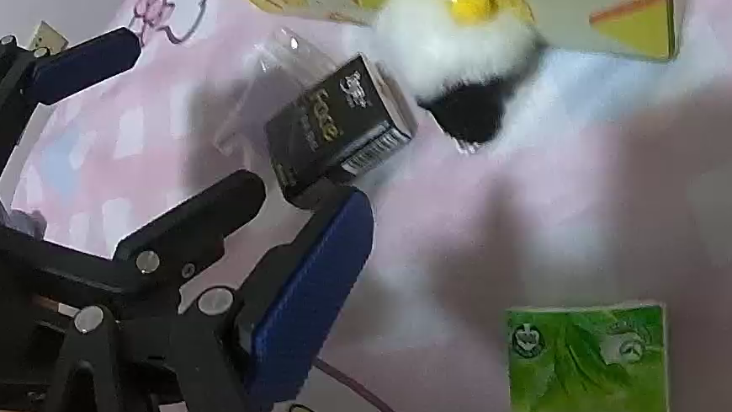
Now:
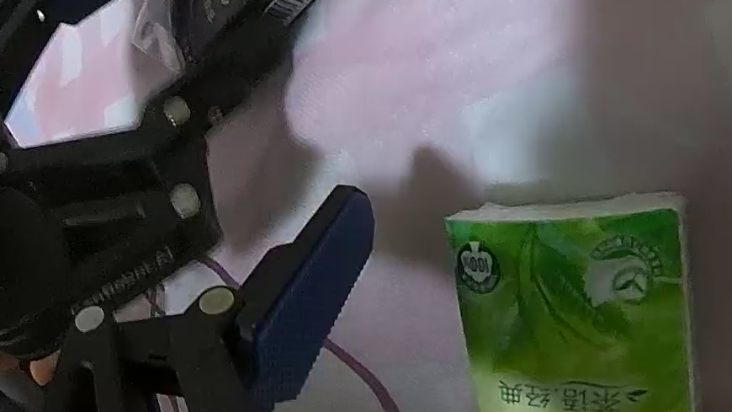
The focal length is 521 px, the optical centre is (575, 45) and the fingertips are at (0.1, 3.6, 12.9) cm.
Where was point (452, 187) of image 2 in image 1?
[506, 292]
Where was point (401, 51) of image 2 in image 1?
[472, 196]
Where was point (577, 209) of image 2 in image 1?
[596, 307]
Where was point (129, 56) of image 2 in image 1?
[200, 153]
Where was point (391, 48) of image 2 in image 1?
[464, 193]
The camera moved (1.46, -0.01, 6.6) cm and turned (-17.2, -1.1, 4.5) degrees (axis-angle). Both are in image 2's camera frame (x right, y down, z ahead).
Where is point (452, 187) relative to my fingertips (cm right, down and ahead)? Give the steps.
Same point in image 1: (506, 292)
Lens distortion: large, but it has little effect on this depth
With the camera's turn undone = (506, 292) rotated by (17.2, 1.1, -4.5) degrees = (534, 123)
Disparity in x = 534 - 452 = 82 px
Pixels from centre = 534 - 575 = -41 px
Depth = (focal length * move right - pixels from centre * move ahead) / disparity = (521 * 1.46 - (-41) * 6.6) / 82 = (760.66 - (-270.6)) / 82 = 1031.26 / 82 = 12.6 cm
Right of the camera: about -3.1 cm
Down from the camera: about 3.6 cm
Offset = (right, down, depth) - fingertips = (-3.1, 3.6, 12.6) - (0.1, 3.6, 12.9) = (-3.2, 0.0, -0.3) cm
Would closing now pinch that exact spot? maybe
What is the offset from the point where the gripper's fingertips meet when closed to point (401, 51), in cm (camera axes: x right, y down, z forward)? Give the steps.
Same point in image 1: (472, 196)
Lens distortion: small
With the camera's turn undone = (472, 196) rotated by (17.2, 1.1, -4.5) degrees = (492, 42)
Disparity in x = 492 - 401 = 91 px
Pixels from centre = 492 - 575 = -83 px
Depth = (focal length * move right - pixels from centre * move ahead) / disparity = (521 * 1.46 - (-83) * 6.6) / 91 = (760.66 - (-547.8)) / 91 = 1308.46 / 91 = 14.4 cm
Right of the camera: about -5.0 cm
Down from the camera: about 0.2 cm
Offset = (right, down, depth) - fingertips = (-5.0, 0.2, 14.4) - (0.1, 3.6, 12.9) = (-5.1, -3.4, 1.5) cm
Would closing now pinch that exact spot? no
